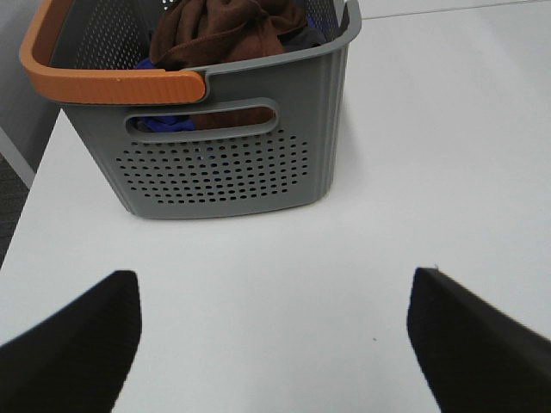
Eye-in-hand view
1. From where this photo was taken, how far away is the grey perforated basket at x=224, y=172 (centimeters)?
39.1cm
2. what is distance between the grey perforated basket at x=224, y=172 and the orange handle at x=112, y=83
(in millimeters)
126mm
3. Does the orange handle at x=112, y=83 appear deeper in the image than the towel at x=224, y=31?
no
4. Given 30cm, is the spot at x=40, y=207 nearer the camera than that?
no
